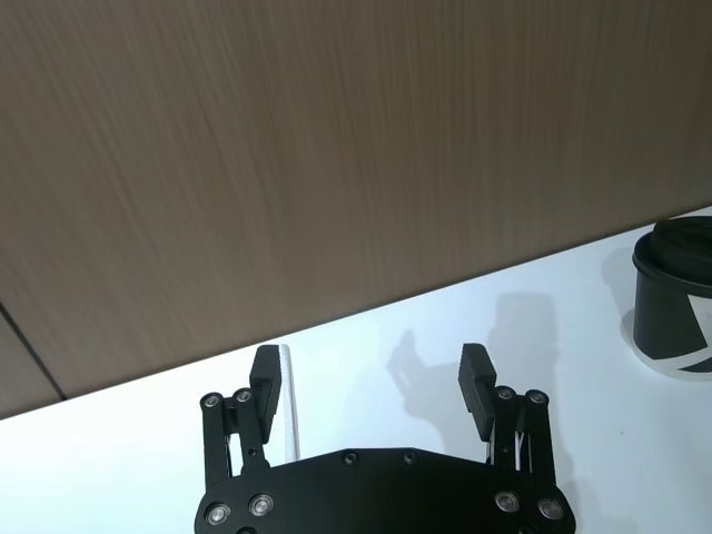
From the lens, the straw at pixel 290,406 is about 37.6 centimeters away.
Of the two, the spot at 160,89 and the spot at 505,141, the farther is the spot at 505,141.
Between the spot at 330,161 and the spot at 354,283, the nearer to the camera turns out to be the spot at 330,161.
